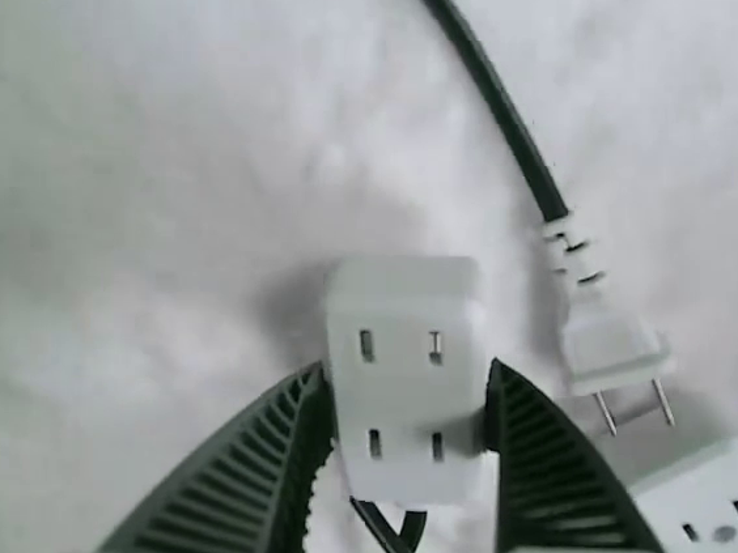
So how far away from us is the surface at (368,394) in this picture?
11.0 centimeters
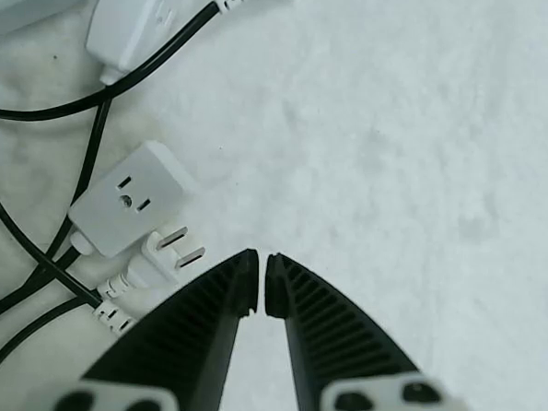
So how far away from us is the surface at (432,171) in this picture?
19.5 centimeters
